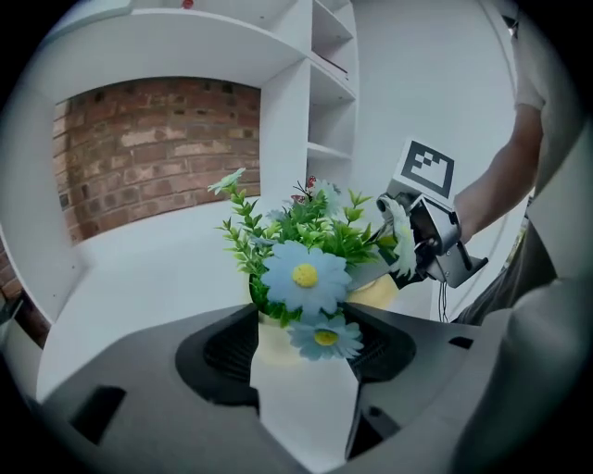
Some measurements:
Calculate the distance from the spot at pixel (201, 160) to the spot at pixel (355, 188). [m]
Straight line: 0.599 meters.
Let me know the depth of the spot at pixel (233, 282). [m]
Looks like 0.240 meters.
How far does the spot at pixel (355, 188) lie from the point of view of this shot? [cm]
Roughly 53.2 centimeters from the viewpoint.
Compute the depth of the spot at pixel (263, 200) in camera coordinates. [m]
About 0.544 meters.
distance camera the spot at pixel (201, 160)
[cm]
About 40.9 centimeters.
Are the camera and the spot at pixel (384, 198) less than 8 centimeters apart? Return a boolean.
False
